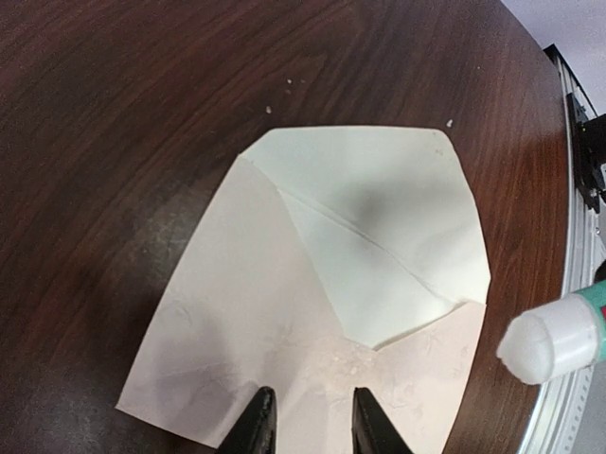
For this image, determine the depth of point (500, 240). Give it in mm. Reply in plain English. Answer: 189 millimetres, roughly.
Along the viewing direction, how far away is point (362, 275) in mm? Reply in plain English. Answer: Point (362, 275) sits about 140 millimetres away.
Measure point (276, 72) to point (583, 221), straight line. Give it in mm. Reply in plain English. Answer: Around 358 millimetres.
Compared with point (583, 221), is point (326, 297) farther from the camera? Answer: No.
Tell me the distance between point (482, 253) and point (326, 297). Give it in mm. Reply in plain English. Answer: I get 106 millimetres.
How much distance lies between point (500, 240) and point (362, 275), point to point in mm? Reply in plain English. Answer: Looks like 116 millimetres.
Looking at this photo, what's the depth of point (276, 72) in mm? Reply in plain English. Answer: Estimated at 145 millimetres.
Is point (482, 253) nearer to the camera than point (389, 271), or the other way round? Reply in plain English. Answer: It looks like point (389, 271) is nearer.
